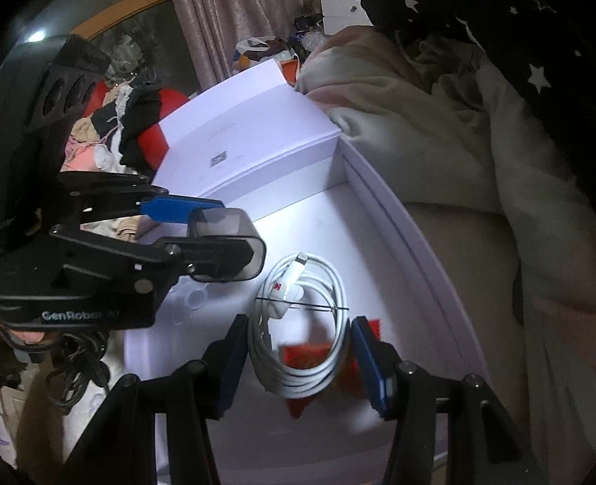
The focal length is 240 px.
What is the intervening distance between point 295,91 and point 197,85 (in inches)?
40.56

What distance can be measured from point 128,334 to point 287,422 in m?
0.141

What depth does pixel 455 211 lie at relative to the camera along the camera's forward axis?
17.7 centimetres

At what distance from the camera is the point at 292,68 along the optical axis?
0.941 meters

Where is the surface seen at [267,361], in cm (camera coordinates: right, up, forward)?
(-1.5, -5.8, 10.7)

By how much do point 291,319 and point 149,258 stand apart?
0.116 m

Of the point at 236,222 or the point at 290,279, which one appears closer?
the point at 290,279

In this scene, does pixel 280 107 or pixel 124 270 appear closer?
pixel 124 270

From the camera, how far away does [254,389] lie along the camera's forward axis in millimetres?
149

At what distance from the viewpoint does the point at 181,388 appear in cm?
6.0

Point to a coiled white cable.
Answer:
(298, 331)

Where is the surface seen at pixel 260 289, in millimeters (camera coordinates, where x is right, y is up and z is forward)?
(-19, -24, 120)

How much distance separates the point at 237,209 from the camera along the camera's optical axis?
156 millimetres

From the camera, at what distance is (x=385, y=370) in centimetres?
7.3

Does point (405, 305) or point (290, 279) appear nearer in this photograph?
point (290, 279)

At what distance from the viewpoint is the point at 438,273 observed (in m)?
0.106

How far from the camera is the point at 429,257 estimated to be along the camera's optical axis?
11.2cm

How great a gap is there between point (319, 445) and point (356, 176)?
203 millimetres
